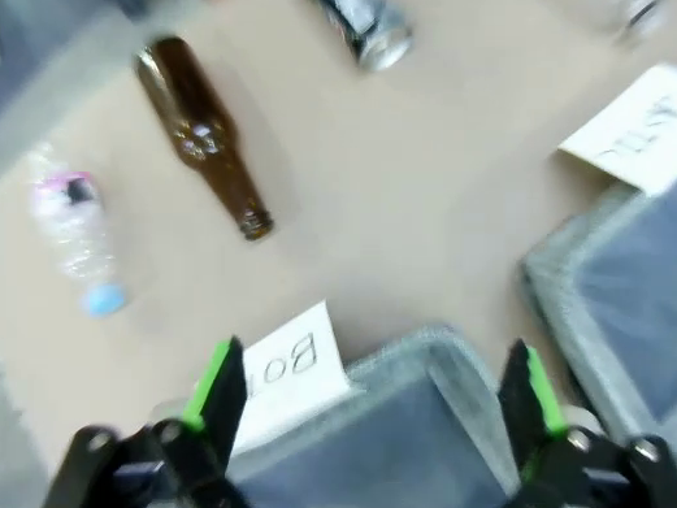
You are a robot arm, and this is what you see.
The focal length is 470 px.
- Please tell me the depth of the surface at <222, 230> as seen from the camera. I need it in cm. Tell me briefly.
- The z-distance from the camera to the surface at <222, 230> is 37.2 cm.
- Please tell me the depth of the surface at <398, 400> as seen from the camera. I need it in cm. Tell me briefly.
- The z-distance from the camera to the surface at <398, 400> is 33.8 cm.
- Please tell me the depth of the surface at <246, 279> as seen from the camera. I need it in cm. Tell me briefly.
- The z-distance from the camera to the surface at <246, 279> is 36.6 cm.
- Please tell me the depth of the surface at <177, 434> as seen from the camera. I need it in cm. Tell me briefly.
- The z-distance from the camera to the surface at <177, 434> is 9.6 cm.
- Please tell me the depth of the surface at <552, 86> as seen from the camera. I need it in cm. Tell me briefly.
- The z-distance from the camera to the surface at <552, 86> is 34.1 cm.
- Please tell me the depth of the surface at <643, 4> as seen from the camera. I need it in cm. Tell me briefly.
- The z-distance from the camera to the surface at <643, 4> is 33.8 cm.
